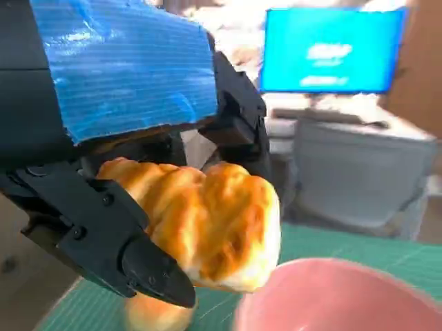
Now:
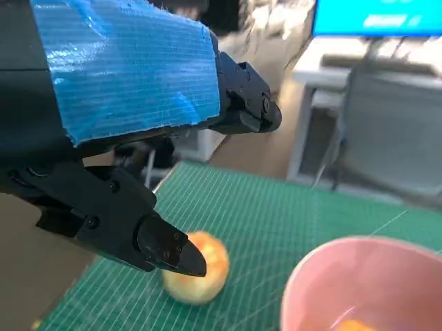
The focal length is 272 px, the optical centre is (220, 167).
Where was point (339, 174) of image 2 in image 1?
[297, 214]
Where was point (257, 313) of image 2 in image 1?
out of view
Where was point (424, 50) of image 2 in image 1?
[352, 104]
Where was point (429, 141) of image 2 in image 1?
[369, 179]
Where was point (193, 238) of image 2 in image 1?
hidden
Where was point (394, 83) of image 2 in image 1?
[333, 130]
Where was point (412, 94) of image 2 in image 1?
[349, 139]
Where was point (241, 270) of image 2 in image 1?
[207, 306]
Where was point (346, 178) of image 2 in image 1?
[304, 218]
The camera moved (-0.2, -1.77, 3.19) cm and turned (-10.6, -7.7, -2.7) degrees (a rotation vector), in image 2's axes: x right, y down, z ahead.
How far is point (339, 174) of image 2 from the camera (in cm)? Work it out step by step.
In image 1: (297, 214)
Lens distortion: small
Without the rotation = (297, 214) rotated by (10.6, 7.7, 2.7) degrees = (336, 169)
Disparity in y = 169 − 174 = -5 px, too small to triangulate
Estimated depth ≈ 109.2 cm
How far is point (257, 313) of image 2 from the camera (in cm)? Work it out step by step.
In image 1: out of view, so can't triangulate
Estimated depth ≈ 28.6 cm
